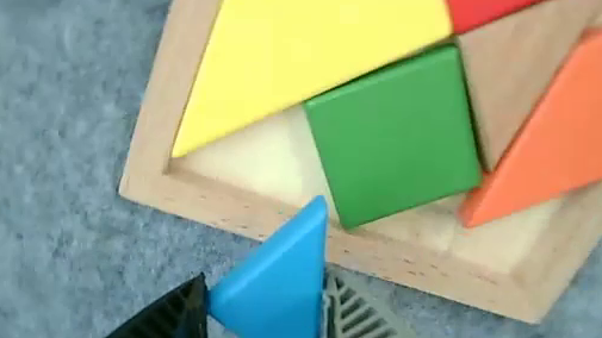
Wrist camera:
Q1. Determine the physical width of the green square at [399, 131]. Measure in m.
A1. Approx. 0.036 metres

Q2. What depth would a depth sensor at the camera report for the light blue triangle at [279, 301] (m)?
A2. Approx. 0.119 metres

